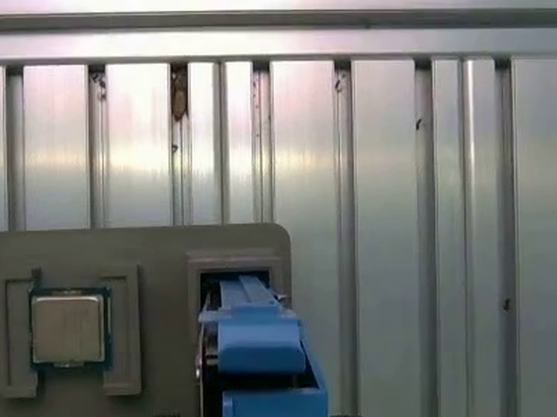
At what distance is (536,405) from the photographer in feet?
0.92

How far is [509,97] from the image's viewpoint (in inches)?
11.27

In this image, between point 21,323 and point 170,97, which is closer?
point 21,323

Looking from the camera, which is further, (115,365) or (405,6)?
(405,6)

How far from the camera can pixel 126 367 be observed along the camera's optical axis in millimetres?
241

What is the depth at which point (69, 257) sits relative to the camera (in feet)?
0.81

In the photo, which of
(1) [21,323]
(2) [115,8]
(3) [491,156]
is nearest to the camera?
(1) [21,323]

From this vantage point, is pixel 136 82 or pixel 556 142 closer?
pixel 136 82

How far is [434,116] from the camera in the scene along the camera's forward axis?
11.01 inches

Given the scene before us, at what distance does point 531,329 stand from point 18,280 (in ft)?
0.81

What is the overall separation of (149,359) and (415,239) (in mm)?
141

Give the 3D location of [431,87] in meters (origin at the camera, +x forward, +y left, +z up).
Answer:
(0.280, -0.075, 0.059)

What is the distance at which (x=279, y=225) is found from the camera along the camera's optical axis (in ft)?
0.86

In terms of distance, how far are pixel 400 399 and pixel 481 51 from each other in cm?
17.6

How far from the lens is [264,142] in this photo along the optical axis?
27.1cm

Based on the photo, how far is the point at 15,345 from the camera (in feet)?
0.77

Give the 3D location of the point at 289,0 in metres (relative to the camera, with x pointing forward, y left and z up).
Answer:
(0.272, -0.005, 0.101)

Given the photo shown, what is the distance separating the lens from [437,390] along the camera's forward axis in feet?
0.91

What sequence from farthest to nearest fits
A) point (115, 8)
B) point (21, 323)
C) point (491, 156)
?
point (491, 156), point (115, 8), point (21, 323)

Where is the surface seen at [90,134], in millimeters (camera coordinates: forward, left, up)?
(261, 92, 36)

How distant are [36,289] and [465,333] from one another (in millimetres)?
207

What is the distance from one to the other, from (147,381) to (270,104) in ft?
0.48

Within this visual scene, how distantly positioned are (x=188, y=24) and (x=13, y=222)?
0.430 ft
